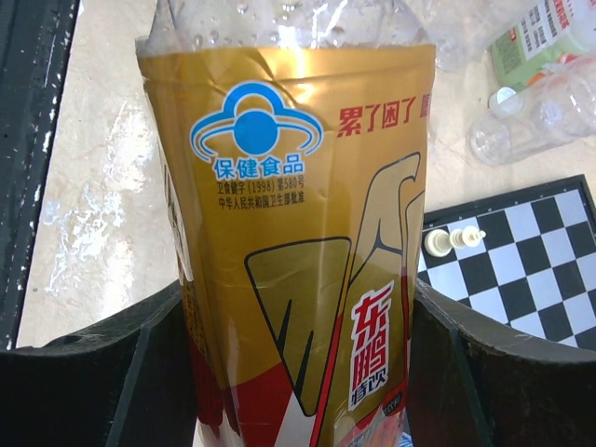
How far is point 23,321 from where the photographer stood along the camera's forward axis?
270mm

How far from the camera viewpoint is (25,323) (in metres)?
0.270

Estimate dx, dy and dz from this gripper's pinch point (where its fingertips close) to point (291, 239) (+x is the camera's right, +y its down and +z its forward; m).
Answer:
(-0.001, -0.016, -0.086)

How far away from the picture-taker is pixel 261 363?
0.074 metres

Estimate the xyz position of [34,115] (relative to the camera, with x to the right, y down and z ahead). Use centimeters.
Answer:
(-21.8, -9.1, 29.1)

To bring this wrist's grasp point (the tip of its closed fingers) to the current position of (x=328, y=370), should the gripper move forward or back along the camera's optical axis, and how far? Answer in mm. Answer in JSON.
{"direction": "back", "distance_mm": 71}

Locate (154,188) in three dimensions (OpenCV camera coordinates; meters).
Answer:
(-0.128, -0.034, 0.309)

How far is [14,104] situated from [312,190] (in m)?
0.338

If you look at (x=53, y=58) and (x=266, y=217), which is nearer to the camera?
(x=266, y=217)

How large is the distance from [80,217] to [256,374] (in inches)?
10.94

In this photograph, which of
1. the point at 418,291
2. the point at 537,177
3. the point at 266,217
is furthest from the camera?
the point at 537,177

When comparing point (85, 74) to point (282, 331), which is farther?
point (85, 74)

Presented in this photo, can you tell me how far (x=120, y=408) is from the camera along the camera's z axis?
0.226 ft

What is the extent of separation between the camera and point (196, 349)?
92 millimetres

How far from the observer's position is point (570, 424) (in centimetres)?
5.0

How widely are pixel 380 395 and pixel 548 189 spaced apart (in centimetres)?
39.0

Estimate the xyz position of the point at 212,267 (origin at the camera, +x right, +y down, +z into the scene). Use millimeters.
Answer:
(-17, 7, 66)

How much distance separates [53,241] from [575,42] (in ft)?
1.611

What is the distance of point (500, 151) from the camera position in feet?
1.211

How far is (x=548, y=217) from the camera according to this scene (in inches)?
15.14

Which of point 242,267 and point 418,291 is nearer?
point 242,267

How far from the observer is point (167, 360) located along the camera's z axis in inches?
3.60

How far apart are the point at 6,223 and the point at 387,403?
30.8 centimetres

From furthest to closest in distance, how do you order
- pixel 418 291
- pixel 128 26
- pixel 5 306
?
pixel 128 26, pixel 5 306, pixel 418 291

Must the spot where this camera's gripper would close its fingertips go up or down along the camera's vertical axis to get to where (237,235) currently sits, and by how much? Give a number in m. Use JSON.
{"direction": "up", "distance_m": 0.017}

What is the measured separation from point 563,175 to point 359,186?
18.48 inches

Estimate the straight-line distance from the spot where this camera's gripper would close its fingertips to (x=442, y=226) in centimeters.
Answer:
24.1
